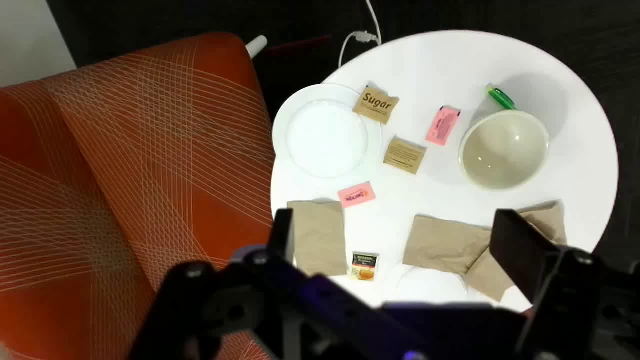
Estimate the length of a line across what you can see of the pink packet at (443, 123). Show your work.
Physical size ≈ 6.4 cm
Edge pixels: (434, 143), (451, 107)
Apparent size = √((451 − 434)² + (143 − 107)²) = 40 px
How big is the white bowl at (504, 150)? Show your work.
Physical size ≈ 12.1 cm
Edge pixels: (488, 116), (521, 183)
Apparent size = √((521 − 488)² + (183 − 116)²) = 75 px
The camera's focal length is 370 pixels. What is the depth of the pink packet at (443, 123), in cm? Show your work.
Depth = focal length × physical size ÷ apparent size = 370 × 6.4 ÷ 40 = 59.2 cm
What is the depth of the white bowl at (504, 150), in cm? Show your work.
Depth = focal length × physical size ÷ apparent size = 370 × 12.1 ÷ 75 = 59.7 cm
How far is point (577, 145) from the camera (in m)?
0.610
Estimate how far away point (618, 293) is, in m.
0.111
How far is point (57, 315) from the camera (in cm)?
83.6
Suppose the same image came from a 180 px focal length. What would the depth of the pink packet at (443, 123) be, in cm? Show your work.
Depth = focal length × physical size ÷ apparent size = 180 × 6.4 ÷ 40 = 28.8 cm
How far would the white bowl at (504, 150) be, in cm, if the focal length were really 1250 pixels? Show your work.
Depth = focal length × physical size ÷ apparent size = 1250 × 12.1 ÷ 75 = 201.7 cm
